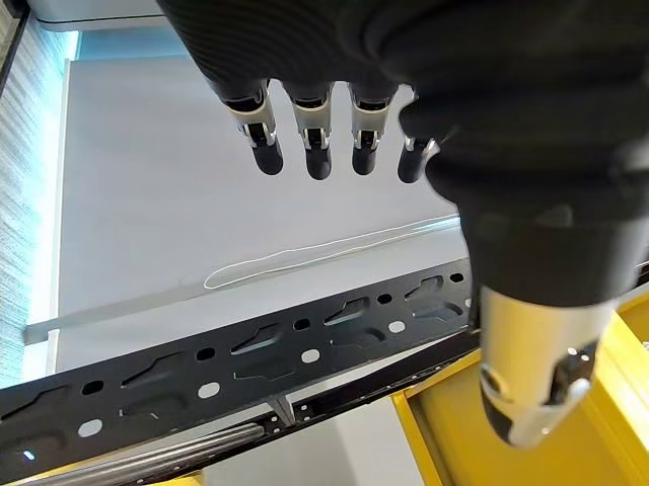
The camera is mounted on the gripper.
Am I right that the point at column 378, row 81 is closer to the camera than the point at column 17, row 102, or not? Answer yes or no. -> Yes
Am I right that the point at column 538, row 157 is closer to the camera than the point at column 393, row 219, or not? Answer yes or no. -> Yes
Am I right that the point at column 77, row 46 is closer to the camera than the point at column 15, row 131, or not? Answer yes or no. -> No
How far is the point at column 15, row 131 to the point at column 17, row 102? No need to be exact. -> 102 mm
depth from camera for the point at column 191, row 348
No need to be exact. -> 157 mm
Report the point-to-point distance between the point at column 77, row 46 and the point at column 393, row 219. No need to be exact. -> 1438 mm
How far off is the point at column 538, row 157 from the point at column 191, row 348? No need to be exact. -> 159 mm
